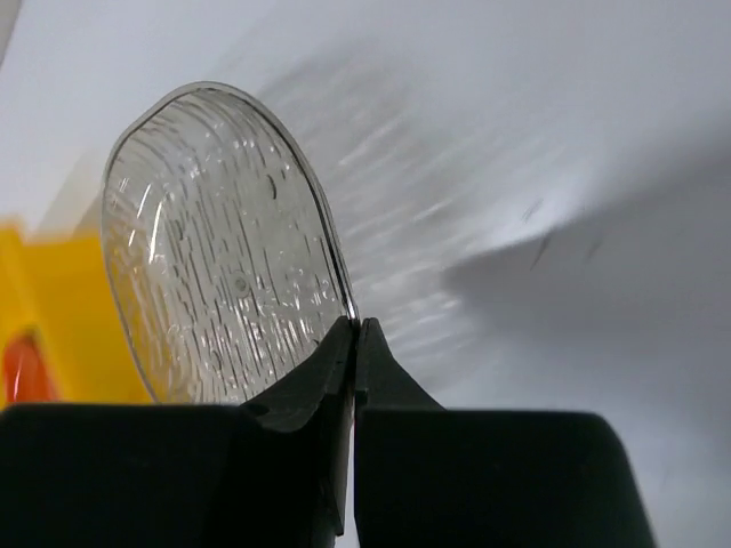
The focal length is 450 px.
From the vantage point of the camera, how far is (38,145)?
377 mm

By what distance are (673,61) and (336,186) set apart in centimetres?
12.4

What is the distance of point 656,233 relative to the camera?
0.418 ft

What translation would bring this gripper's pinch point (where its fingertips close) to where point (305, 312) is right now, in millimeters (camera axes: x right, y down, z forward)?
(-21, -3, 22)

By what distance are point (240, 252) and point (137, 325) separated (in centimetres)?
6.9

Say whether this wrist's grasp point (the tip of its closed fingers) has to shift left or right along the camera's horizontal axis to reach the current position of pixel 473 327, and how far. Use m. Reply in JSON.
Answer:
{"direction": "right", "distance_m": 0.042}

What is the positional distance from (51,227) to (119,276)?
265 mm

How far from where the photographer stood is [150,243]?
0.627 feet

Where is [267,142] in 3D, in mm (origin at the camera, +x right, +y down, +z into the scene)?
(-40, -48, 165)

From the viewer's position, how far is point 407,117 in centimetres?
16.7

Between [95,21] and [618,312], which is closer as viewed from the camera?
[618,312]

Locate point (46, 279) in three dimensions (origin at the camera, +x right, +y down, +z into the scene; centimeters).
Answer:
(-20.2, 0.5, 27.2)

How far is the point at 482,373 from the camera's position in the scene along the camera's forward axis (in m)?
0.17

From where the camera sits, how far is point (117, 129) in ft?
0.96

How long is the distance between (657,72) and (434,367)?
4.85 inches

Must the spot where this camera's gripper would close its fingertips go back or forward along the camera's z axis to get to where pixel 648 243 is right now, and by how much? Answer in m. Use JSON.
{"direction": "back", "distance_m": 0.020}

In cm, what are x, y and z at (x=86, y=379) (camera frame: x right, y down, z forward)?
(-17.6, 6.6, 27.0)

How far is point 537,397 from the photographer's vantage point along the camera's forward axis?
6.24 inches

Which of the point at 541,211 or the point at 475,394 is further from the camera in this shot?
the point at 475,394

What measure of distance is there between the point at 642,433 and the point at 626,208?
0.07 meters

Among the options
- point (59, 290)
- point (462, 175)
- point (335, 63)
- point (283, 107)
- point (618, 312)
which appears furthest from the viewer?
point (59, 290)

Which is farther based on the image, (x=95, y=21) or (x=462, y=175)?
(x=95, y=21)

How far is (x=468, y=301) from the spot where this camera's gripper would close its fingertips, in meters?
0.04

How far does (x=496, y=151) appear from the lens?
14.9 centimetres

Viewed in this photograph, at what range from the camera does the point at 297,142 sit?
201mm

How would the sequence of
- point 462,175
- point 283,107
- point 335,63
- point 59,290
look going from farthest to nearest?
point 59,290 > point 283,107 > point 335,63 > point 462,175

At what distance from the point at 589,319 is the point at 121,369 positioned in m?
0.28
